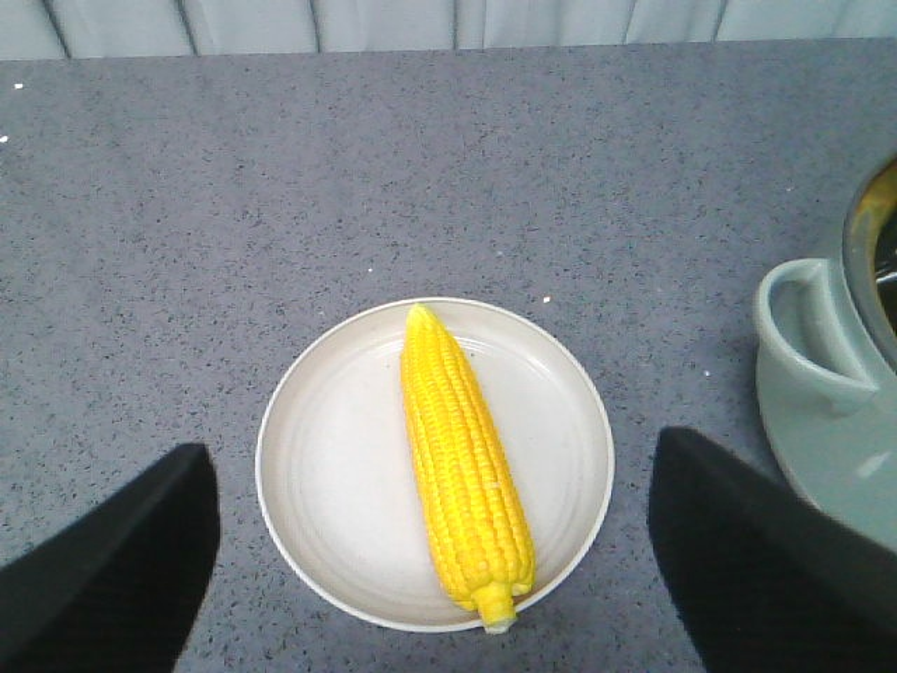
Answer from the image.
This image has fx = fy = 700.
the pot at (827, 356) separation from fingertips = 0.258 metres
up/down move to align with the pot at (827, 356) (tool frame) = 0.063 metres down
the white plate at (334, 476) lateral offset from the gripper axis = 0.052 metres left
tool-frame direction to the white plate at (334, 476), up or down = down
